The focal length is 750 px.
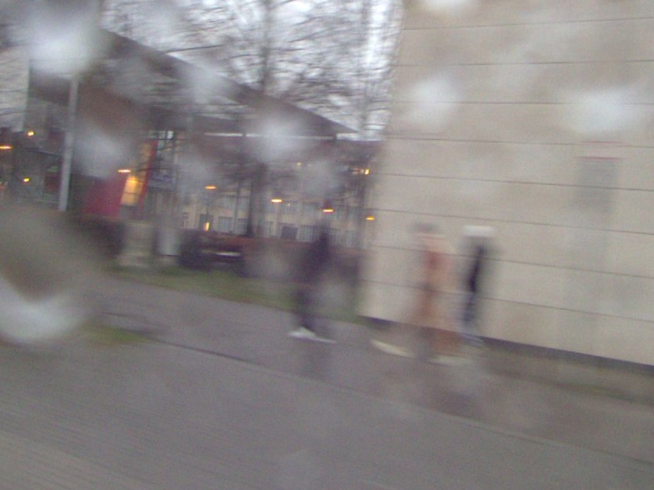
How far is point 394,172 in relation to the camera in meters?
12.9

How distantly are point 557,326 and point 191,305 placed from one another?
5960 millimetres

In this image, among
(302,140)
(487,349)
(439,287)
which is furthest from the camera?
(302,140)

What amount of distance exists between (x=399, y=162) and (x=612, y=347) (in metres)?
4.42

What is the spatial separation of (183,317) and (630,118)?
7142mm

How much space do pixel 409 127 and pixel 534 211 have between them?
2554 millimetres

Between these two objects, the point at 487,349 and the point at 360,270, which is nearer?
the point at 487,349

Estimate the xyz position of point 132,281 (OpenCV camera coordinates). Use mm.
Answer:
(-4009, 723, 15293)

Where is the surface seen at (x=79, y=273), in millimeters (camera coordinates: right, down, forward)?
(-5495, 613, 16425)

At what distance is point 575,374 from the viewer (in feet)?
29.6

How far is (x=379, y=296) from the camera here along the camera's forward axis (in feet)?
42.5

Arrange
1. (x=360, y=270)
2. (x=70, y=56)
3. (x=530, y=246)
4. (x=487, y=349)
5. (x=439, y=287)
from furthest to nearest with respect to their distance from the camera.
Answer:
(x=360, y=270) > (x=70, y=56) > (x=530, y=246) > (x=487, y=349) > (x=439, y=287)

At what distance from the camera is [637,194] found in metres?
11.1

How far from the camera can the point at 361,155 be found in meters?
30.0

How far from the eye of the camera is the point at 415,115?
12.8 metres

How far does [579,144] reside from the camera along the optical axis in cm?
1147

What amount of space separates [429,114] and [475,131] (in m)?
0.86

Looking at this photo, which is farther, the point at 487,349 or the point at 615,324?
the point at 615,324

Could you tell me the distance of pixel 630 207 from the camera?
1108 cm

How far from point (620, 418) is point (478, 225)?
11.4 ft

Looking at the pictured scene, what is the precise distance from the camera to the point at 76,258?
56.6ft

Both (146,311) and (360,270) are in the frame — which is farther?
(360,270)

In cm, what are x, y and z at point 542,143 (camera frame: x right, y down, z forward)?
(332, -149, 1173)
